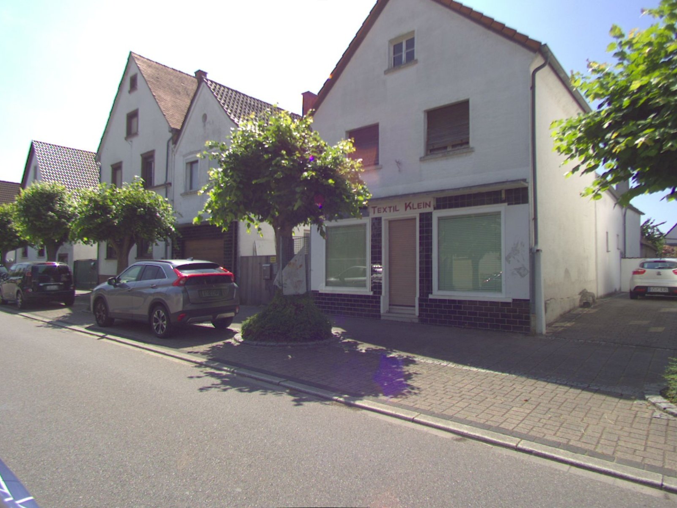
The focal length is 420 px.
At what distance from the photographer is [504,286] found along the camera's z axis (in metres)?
9.44

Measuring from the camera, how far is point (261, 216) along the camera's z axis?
33.2ft

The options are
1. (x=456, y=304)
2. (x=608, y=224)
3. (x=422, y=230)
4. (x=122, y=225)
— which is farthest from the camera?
(x=608, y=224)

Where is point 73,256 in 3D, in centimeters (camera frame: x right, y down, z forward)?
(-1657, 15, 2586)

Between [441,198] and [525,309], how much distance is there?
314 cm

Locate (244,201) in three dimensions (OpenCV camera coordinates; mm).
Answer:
(-1953, -1059, 8713)

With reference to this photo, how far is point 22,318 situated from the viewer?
12.5m

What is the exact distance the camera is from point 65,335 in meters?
9.43

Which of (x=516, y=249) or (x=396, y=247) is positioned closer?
(x=516, y=249)

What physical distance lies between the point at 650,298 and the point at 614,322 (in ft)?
23.8

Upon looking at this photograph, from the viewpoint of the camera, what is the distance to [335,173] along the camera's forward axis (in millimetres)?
7556

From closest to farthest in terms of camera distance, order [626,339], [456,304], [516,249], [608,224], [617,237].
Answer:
[626,339] < [516,249] < [456,304] < [608,224] < [617,237]

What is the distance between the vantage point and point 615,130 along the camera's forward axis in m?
5.19

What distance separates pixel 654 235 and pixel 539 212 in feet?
136

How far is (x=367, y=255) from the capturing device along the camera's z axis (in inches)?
464

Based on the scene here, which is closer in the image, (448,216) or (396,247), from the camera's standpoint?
(448,216)

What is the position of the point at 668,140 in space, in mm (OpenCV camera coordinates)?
(3617, -1205, 4744)

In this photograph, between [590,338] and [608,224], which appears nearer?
[590,338]

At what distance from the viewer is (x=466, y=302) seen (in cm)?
984

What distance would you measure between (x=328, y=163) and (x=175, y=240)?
30.2 feet

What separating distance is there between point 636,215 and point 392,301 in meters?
19.5

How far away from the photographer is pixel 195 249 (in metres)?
17.5

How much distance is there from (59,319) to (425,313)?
34.0ft
